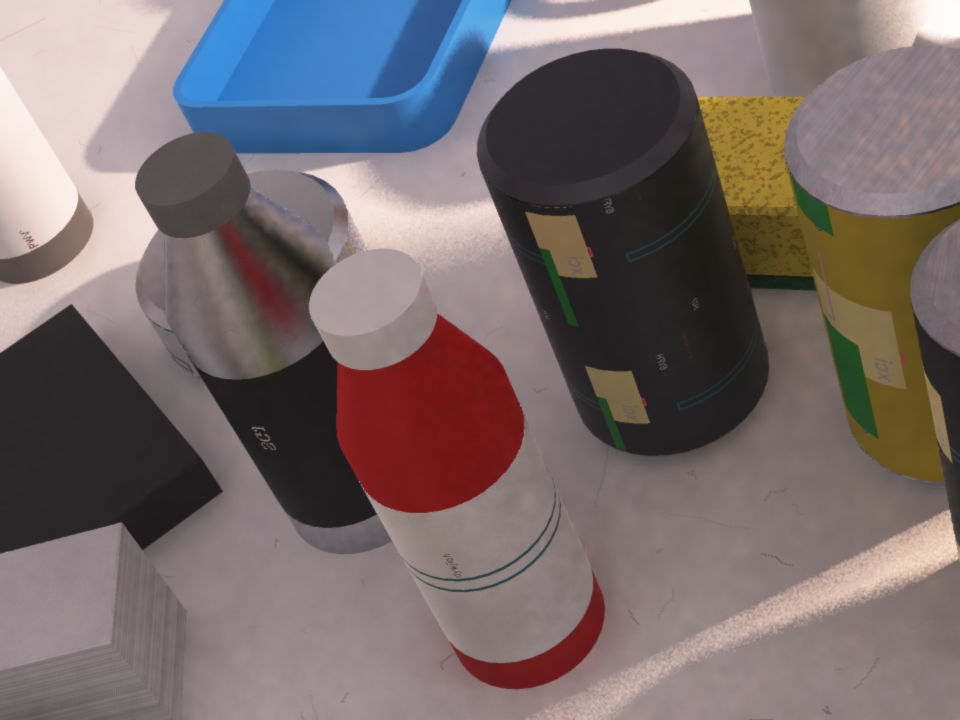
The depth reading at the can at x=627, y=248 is 52 centimetres.
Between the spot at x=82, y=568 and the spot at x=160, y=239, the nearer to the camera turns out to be the spot at x=82, y=568.
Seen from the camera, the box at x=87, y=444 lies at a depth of 64 centimetres.
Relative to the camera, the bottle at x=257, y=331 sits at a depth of 52 centimetres.
